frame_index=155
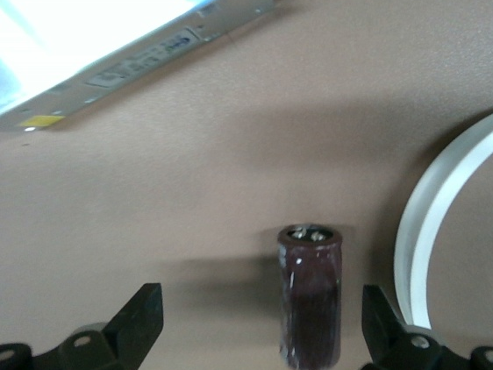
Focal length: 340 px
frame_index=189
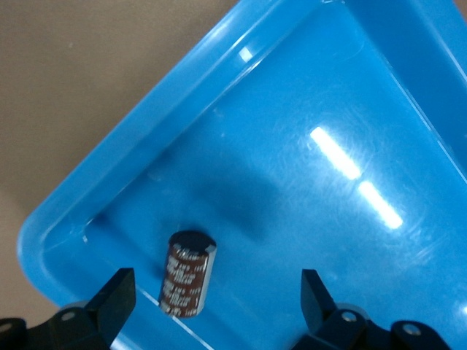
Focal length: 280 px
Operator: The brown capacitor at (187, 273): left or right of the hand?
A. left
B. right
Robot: A. left
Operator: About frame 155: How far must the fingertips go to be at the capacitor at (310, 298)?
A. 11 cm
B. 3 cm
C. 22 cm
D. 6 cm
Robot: B. 3 cm
